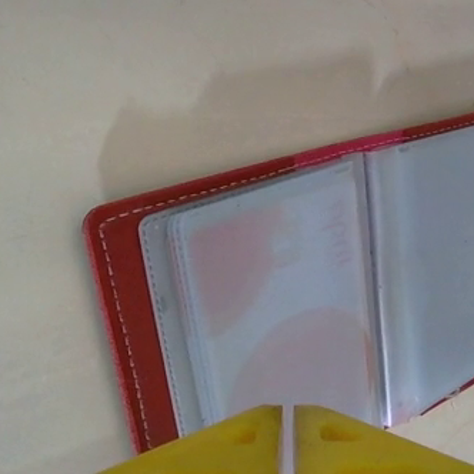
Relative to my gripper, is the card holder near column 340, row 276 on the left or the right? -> Right.
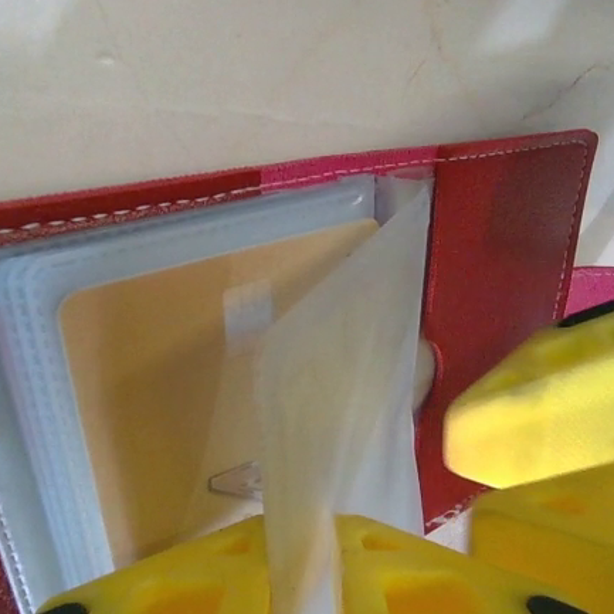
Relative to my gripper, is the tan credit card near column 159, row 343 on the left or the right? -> Left.
